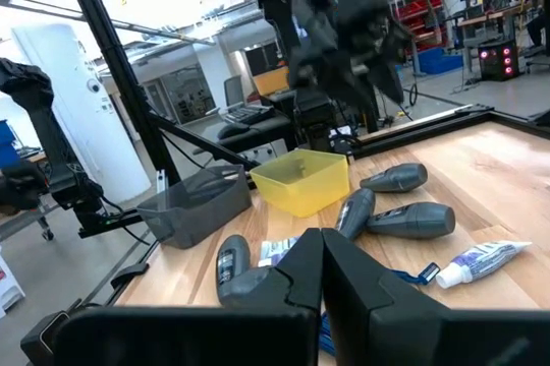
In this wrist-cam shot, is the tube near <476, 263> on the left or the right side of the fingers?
right

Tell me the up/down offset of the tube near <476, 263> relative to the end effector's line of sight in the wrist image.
down: 0.126 m

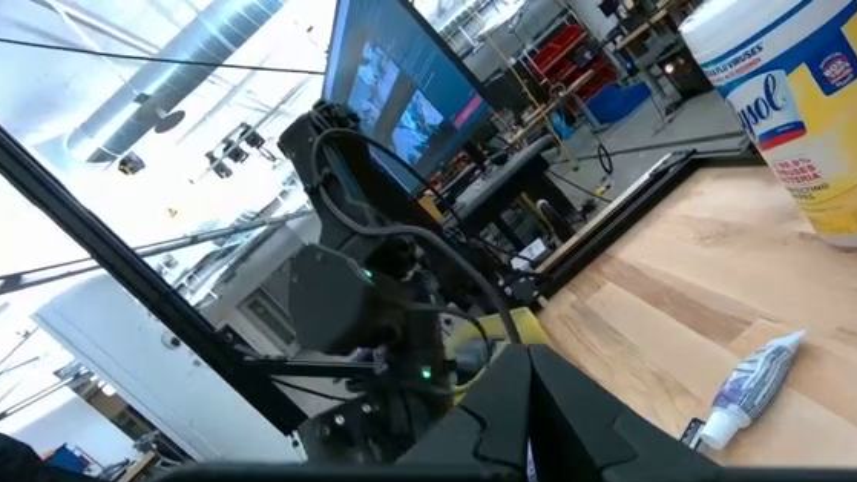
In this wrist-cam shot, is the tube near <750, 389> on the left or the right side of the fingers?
right

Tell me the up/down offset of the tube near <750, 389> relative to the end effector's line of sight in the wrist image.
down: 0.123 m

